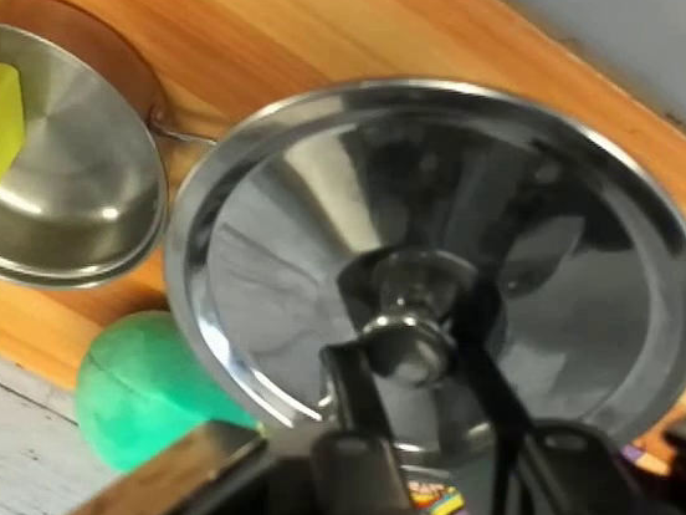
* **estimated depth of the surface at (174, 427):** 30.9cm
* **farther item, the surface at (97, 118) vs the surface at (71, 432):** the surface at (71, 432)
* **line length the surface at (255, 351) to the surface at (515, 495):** 7.7cm
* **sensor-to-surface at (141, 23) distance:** 26.5cm
